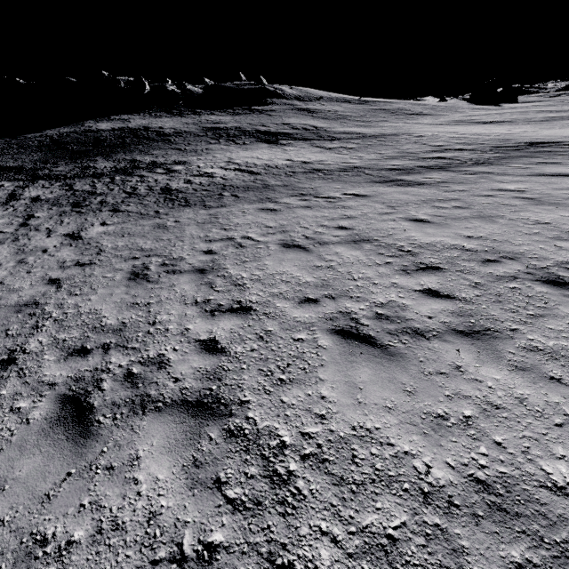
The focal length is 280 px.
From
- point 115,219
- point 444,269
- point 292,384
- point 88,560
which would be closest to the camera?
point 88,560

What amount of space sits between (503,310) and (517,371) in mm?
1397

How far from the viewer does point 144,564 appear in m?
2.39

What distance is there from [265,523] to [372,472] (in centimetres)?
111

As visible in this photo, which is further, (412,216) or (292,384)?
(412,216)

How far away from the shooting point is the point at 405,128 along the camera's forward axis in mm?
33844

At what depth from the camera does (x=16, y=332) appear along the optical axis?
5664 mm

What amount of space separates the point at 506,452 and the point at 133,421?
13.7 ft

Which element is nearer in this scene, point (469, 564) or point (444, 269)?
point (469, 564)

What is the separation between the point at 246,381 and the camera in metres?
3.96

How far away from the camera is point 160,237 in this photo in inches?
384

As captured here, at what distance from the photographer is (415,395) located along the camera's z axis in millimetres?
3502

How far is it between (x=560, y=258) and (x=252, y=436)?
23.4 feet

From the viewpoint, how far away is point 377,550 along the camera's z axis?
2303 mm

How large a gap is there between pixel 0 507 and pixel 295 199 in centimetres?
1184

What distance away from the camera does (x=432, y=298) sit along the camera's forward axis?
519cm

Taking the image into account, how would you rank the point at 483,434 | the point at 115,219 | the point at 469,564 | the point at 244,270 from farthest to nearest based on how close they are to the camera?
the point at 115,219
the point at 244,270
the point at 483,434
the point at 469,564

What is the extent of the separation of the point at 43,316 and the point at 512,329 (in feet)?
28.8

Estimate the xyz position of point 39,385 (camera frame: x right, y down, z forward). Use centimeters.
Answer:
(-372, 153, 432)

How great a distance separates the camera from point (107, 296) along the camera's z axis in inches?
257

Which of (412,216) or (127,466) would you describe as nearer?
(127,466)

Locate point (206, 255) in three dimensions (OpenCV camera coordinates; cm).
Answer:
(-219, -81, 800)

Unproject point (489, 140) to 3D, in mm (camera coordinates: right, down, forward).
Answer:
(15824, -11087, 21969)
